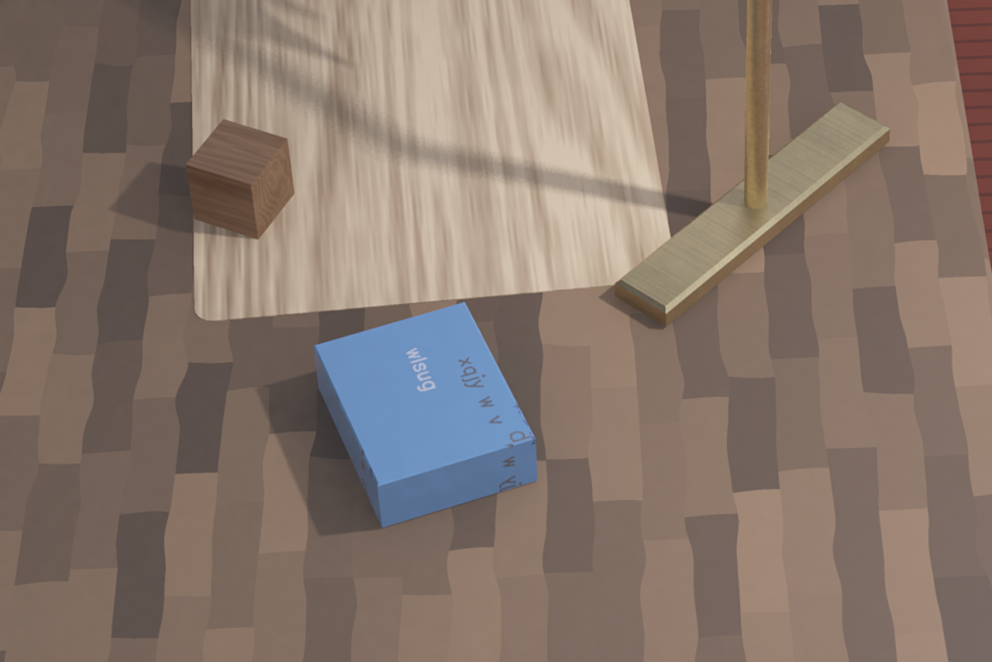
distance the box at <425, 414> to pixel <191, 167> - 0.2 metres
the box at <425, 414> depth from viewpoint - 1.3 metres
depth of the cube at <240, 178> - 1.4 metres
